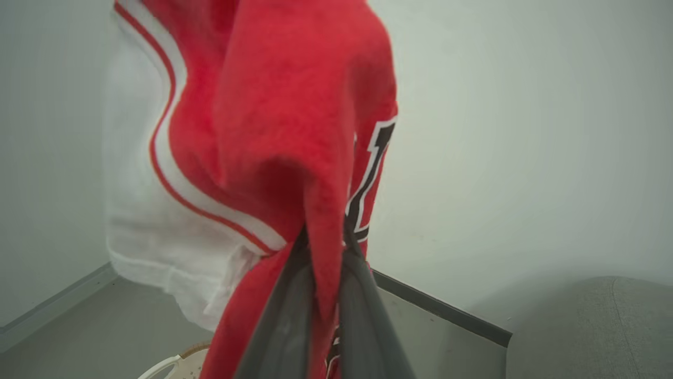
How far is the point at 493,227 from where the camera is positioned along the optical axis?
49.0 centimetres

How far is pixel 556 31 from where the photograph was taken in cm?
32.4

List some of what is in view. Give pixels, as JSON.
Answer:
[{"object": "clothing", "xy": [295, 105]}]

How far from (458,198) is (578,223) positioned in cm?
18.6

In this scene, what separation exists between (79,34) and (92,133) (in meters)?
0.185

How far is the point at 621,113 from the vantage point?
326 millimetres

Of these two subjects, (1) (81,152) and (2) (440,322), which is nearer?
(1) (81,152)

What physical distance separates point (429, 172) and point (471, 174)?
0.243 ft

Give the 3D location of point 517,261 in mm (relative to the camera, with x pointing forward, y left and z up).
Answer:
(495, -338, -95)

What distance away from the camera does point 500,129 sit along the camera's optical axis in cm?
41.2

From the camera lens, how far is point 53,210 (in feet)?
1.655

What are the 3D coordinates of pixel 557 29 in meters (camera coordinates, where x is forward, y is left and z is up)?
(0.322, -0.281, 0.236)

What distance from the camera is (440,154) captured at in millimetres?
480

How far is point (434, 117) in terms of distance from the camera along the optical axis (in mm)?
456

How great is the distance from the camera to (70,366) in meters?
0.513

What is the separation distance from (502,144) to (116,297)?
93.0 centimetres

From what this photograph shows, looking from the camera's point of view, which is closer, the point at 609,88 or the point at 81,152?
the point at 609,88

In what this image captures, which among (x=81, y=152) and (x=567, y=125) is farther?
(x=81, y=152)
